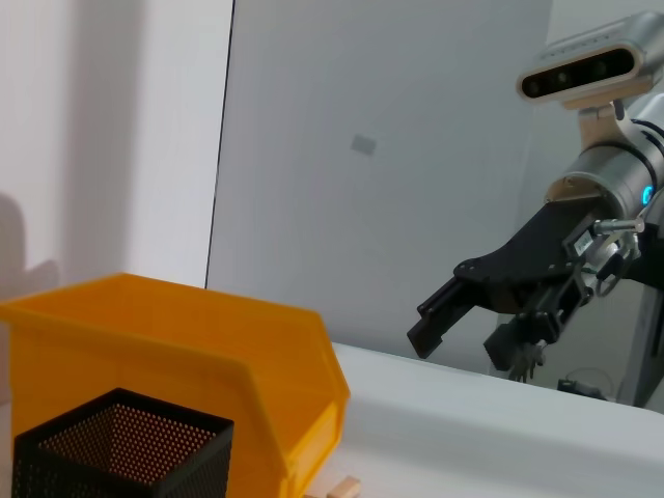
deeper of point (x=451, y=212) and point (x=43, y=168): Point (x=451, y=212).
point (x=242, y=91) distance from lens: 83.0 centimetres.
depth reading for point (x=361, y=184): 81.6 centimetres.
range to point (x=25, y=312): 41.0 centimetres.
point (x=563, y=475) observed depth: 53.7 centimetres.
